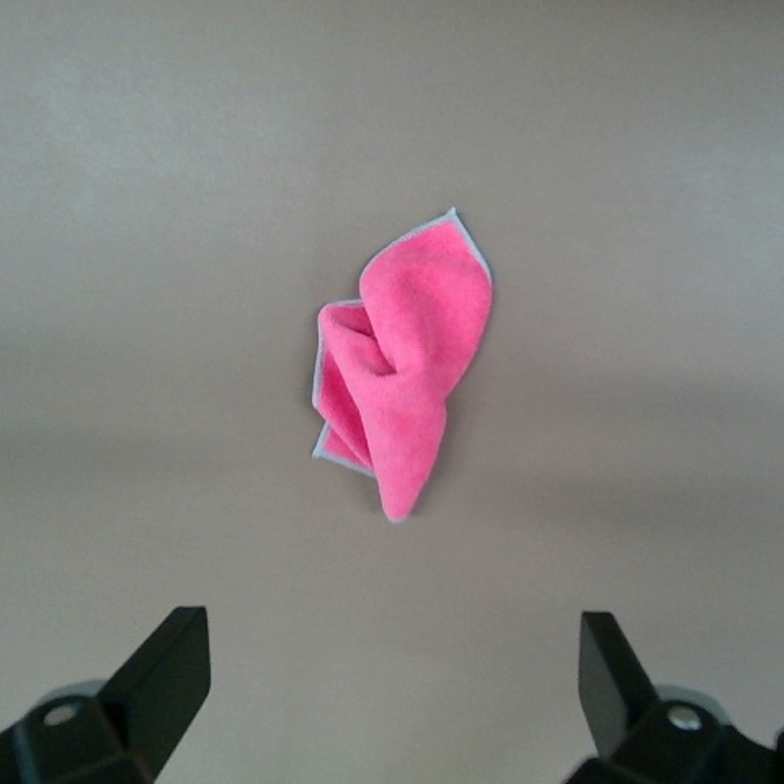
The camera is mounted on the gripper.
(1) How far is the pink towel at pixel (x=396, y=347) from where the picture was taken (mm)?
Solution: roughly 459 millimeters
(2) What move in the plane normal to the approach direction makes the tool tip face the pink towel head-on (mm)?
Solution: left: 20 millimeters, then up: 59 millimeters
